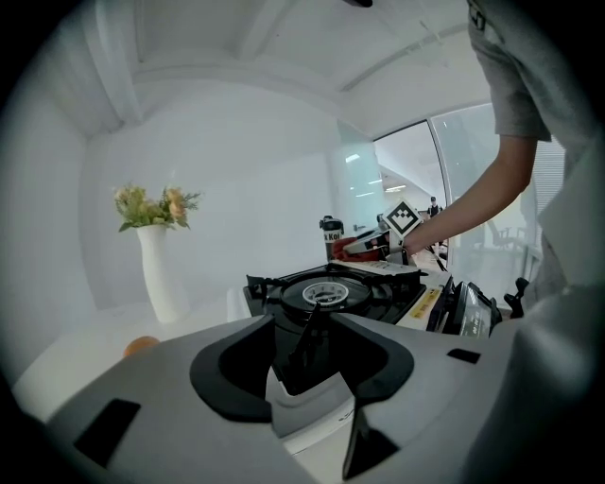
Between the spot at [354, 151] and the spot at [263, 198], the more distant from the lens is the spot at [354, 151].
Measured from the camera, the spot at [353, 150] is one hundred fifty-five centimetres away.
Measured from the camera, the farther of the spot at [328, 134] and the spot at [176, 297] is the spot at [328, 134].
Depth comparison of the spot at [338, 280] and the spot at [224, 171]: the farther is the spot at [224, 171].
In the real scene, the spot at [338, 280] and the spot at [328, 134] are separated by one hundred seventy-one centimetres, point to point.
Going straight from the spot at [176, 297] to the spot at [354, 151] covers two hundred nine centimetres.
